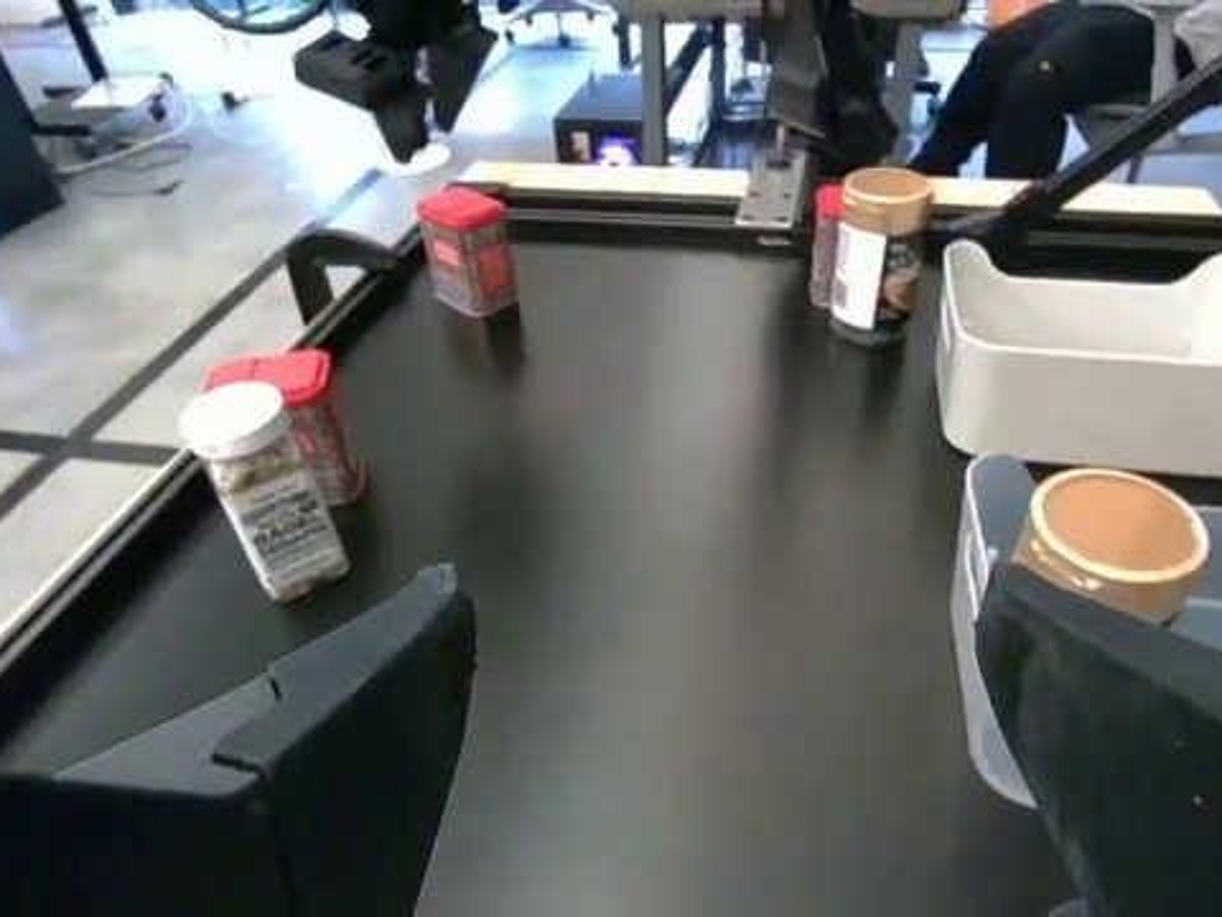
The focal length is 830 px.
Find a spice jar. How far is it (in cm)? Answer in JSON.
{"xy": [230, 421], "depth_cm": 39.2}
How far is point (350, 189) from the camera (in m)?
3.27
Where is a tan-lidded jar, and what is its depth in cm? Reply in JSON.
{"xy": [1113, 536], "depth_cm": 30.0}
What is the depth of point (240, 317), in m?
2.59
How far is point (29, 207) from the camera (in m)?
3.31
